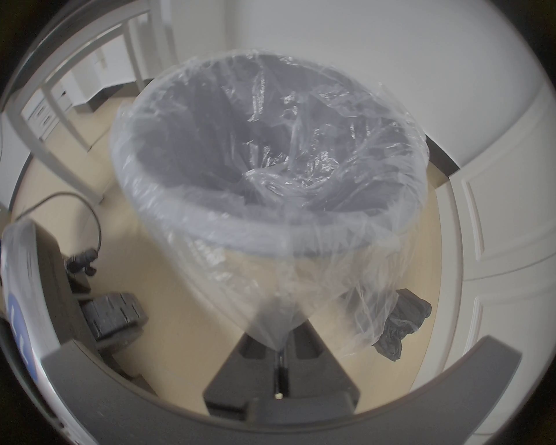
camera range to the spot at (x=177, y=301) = 226 mm.
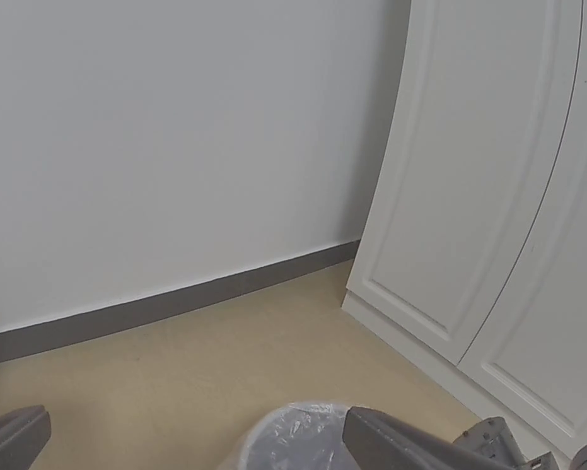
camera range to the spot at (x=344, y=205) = 1239 mm.
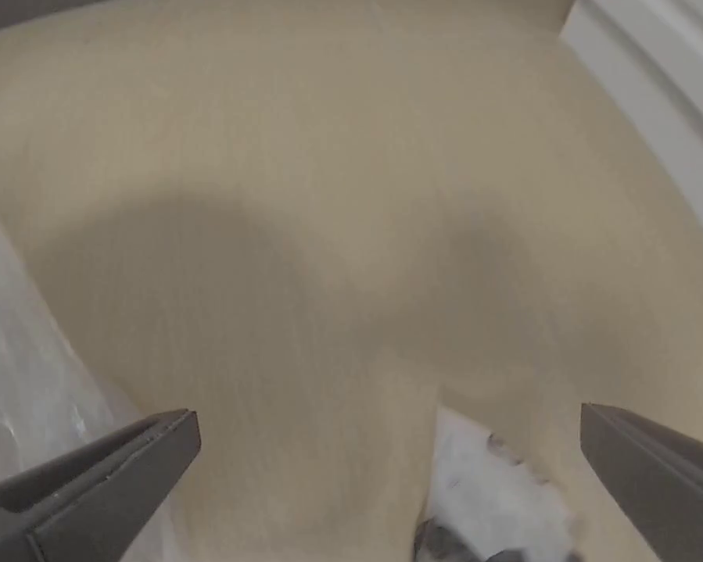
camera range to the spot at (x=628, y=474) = 73 mm.
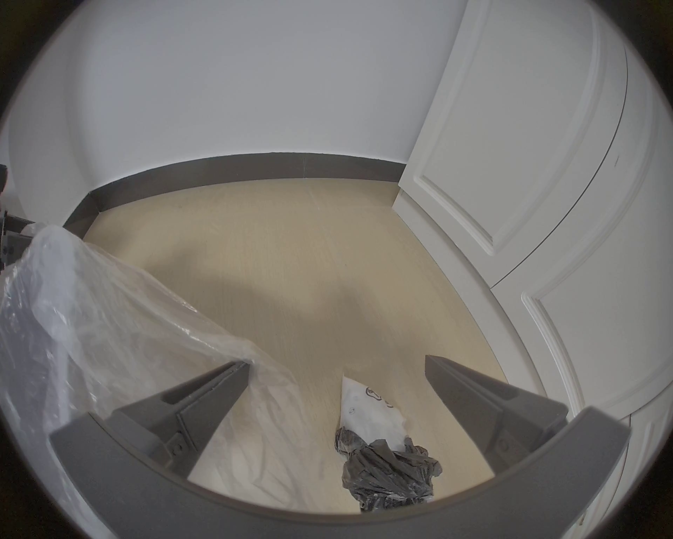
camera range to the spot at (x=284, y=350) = 261 mm.
